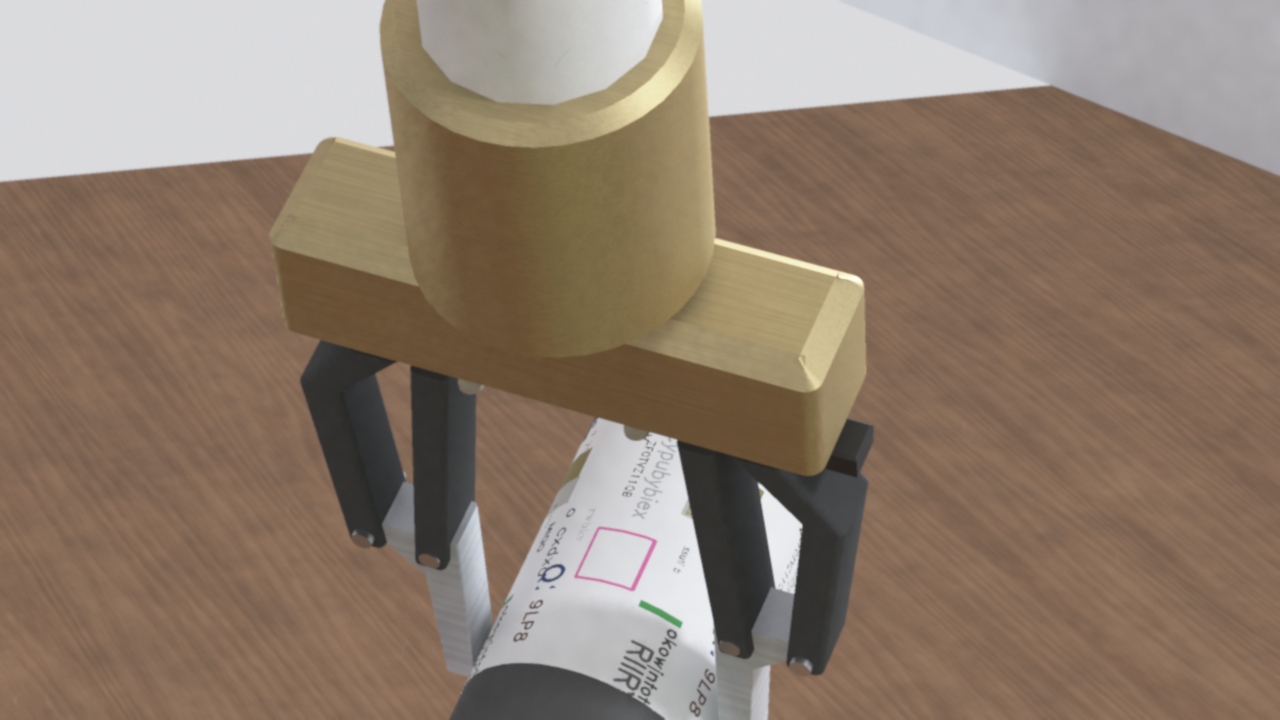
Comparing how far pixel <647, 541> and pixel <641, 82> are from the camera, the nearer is pixel <641, 82>.
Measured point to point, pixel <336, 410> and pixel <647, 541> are 8.4 cm apart.
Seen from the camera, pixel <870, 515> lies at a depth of 406.2 cm.
